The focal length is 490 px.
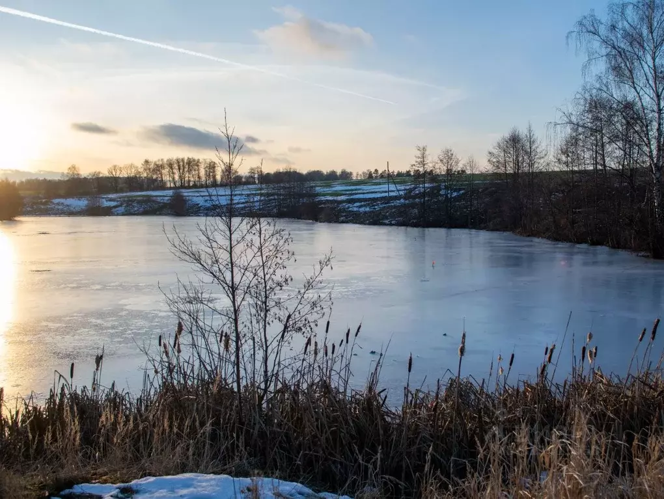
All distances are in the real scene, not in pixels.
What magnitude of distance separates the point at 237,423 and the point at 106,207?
2516 inches

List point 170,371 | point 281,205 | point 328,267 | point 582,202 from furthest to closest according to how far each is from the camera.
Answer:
point 281,205
point 582,202
point 328,267
point 170,371

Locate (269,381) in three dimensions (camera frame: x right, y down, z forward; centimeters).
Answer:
(-45, 96, 357)

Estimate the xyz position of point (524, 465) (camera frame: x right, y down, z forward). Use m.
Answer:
(0.95, 1.07, 2.42)

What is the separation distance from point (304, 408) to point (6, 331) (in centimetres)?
542

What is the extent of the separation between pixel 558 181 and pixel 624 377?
78.3 feet

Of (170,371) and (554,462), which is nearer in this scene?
(554,462)

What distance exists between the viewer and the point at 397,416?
3.33 meters

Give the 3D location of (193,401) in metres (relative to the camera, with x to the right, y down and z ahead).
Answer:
(-0.96, 1.06, 3.41)

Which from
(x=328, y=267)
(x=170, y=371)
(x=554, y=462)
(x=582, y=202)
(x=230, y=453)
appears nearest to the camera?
(x=554, y=462)

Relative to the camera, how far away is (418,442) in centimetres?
303

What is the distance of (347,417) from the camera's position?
3.10m

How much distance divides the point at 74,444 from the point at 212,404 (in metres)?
0.83

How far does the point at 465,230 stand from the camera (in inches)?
1215

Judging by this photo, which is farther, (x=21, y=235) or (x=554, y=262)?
(x=21, y=235)

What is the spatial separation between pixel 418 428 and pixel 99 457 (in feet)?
6.38

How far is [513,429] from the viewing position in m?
3.31

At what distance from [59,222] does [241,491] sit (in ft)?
139

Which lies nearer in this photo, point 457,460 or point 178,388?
point 457,460

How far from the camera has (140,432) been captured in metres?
3.01

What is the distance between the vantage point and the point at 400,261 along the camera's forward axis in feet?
46.5

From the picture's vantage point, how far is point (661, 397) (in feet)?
11.5

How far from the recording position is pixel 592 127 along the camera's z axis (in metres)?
15.1
